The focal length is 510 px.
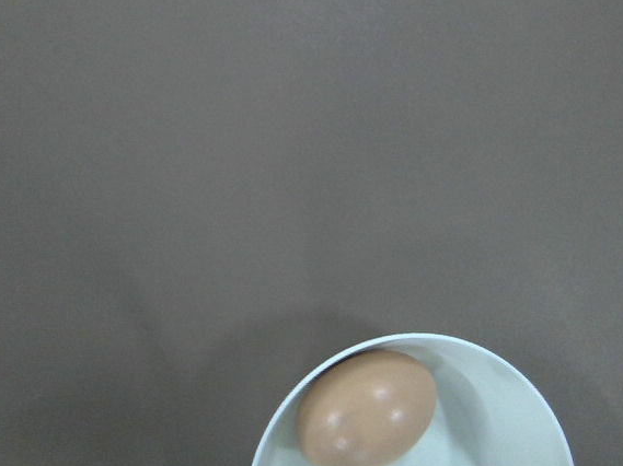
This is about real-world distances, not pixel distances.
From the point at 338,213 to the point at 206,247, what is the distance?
61 millimetres

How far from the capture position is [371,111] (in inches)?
9.40

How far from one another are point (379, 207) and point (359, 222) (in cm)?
1.2

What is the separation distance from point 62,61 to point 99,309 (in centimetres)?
11.1

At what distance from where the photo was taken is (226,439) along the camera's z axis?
0.710 feet

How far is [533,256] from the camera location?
24.2cm

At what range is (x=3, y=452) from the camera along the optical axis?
20.5cm

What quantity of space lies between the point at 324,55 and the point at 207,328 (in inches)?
5.37

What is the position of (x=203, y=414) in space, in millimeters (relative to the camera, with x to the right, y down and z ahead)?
(-46, 77, 216)

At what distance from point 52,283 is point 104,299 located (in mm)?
23

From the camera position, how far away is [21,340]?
210 millimetres

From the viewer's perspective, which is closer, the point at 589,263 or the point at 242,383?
the point at 242,383

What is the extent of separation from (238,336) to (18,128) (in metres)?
0.131

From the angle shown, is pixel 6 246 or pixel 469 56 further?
pixel 469 56

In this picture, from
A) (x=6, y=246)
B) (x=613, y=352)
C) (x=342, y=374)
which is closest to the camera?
(x=342, y=374)

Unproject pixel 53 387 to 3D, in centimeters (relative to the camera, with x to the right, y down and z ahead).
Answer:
(-10.7, 6.4, 21.0)

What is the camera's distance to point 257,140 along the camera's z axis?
23.1cm

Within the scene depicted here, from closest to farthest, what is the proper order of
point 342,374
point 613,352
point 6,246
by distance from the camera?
point 342,374 < point 6,246 < point 613,352

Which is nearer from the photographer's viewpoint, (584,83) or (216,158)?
(216,158)

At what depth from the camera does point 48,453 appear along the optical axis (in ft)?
0.680

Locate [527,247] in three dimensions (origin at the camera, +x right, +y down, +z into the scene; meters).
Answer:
(0.102, 0.007, 0.242)

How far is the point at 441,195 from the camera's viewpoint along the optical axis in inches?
9.41

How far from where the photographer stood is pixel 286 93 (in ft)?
0.770
